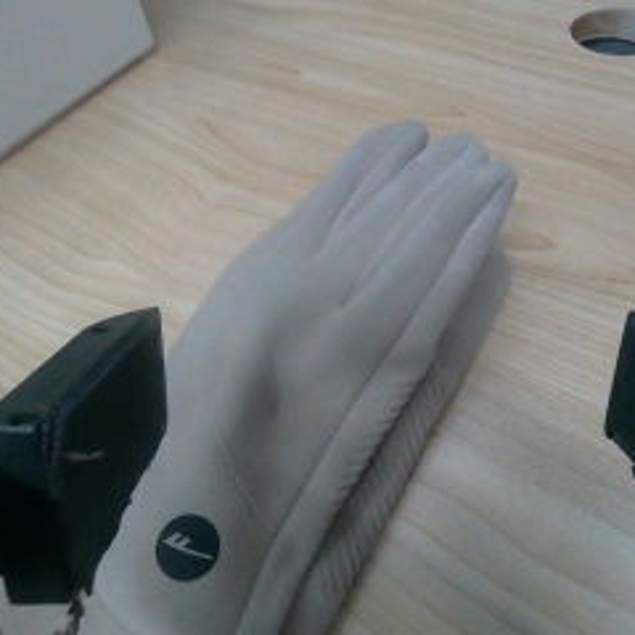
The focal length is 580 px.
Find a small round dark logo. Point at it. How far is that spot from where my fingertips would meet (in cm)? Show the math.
Where the fingertips would meet: pixel (375, 350), depth ~ 11.2 cm
Small round dark logo: pixel (186, 546), depth ~ 14.0 cm
Ahead = object depth - fingertip depth = 14.0 - 11.2 = 2.8 cm
Right of the fingertips ~ -4.4 cm
Down from the fingertips ~ 5.0 cm
Straight-line distance = sqrt(ahead**2 + right**2 + down**2) = sqrt(2.8**2 + (-4.4)**2 + 5.0**2) = 7.2 cm
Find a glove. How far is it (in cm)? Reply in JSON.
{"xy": [339, 358], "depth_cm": 17.5}
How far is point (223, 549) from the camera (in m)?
0.145
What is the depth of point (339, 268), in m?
0.183
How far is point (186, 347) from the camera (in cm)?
18.2
